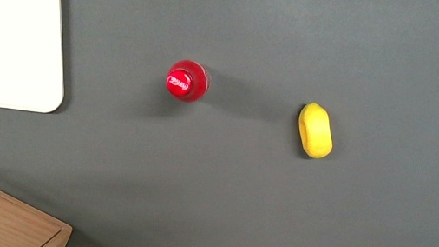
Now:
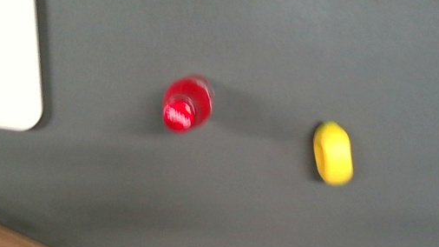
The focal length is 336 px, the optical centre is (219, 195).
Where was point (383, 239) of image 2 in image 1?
[366, 212]
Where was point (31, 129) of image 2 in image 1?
[53, 111]
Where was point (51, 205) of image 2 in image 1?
[68, 181]
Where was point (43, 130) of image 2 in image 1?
[64, 113]
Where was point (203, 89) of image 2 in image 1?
[200, 68]
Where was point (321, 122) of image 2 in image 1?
[305, 104]
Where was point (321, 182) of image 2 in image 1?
[307, 158]
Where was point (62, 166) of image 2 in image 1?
[79, 145]
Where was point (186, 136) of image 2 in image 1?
[187, 116]
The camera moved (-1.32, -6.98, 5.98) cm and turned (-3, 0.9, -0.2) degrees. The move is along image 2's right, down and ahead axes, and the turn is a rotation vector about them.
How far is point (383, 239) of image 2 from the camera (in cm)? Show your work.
In image 1: (366, 212)
Lens distortion: small
With the camera's turn undone = (366, 212) rotated by (3, -0.9, 0.2) degrees = (360, 195)
Disparity in y = 195 - 239 = -44 px
Pixels from centre = 195 - 195 = 0 px
Depth = (focal length × move down - pixels from centre × move ahead) / disparity = (336 × (-6.98) - 0 × 5.98) / (-44) = (-2345.28 - 0) / (-44) = -2345.28 / (-44) = 53.3 cm
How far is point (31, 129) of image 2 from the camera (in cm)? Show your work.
In image 1: (53, 111)
Lens distortion: small
With the camera's turn undone = (53, 111) rotated by (3, -0.9, 0.2) degrees = (44, 91)
Disparity in y = 91 - 129 = -38 px
Pixels from centre = 91 - 195 = -104 px
Depth = (focal length × move down - pixels from centre × move ahead) / disparity = (336 × (-6.98) - (-104) × 5.98) / (-38) = (-2345.28 - (-621.92)) / (-38) = -1723.36 / (-38) = 45.4 cm
